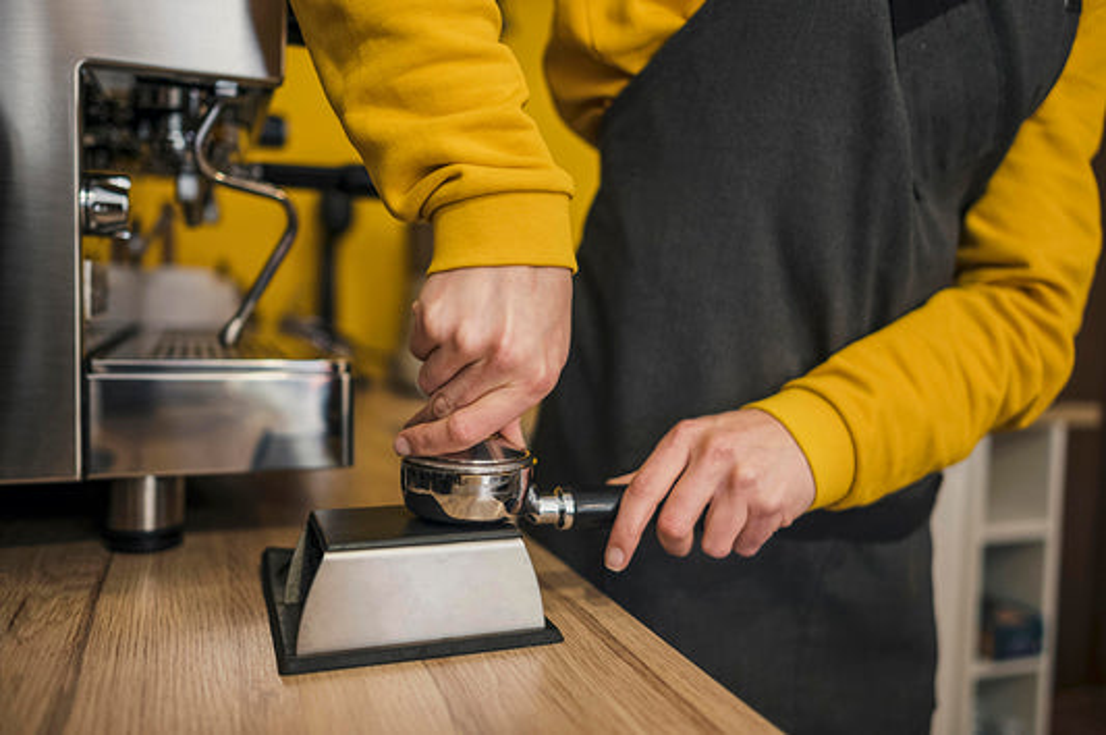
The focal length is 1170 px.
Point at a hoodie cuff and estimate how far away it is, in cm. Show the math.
Pixel: (505, 231)
Edge pixels: (434, 237), (571, 227)
Size in the image = sqrt((571 - 434)**2 + (237 - 227)**2) = 137 px
Real size ~ 7.1 cm
Distance from the camera = focal length * real size / size in the image = 1170 * 7.1 / 137 = 60.6 cm
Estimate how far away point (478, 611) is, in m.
0.594
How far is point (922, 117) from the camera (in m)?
0.815
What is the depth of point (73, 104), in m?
0.696
